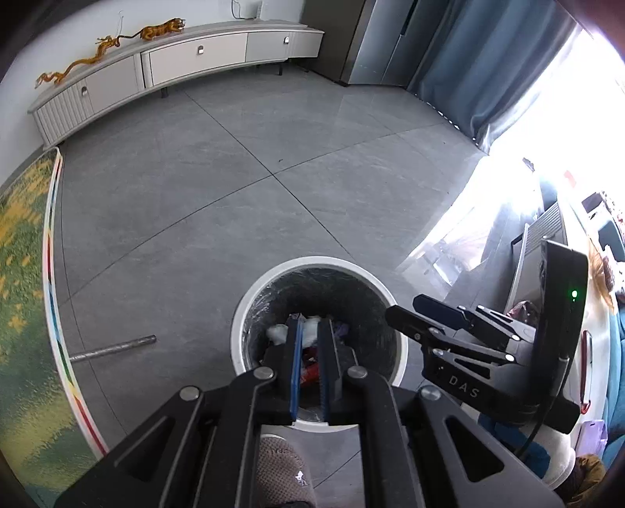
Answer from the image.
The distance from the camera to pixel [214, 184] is 72.1 centimeters.
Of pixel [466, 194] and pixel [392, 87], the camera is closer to pixel [466, 194].
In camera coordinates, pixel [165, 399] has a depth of 41.7 centimeters.
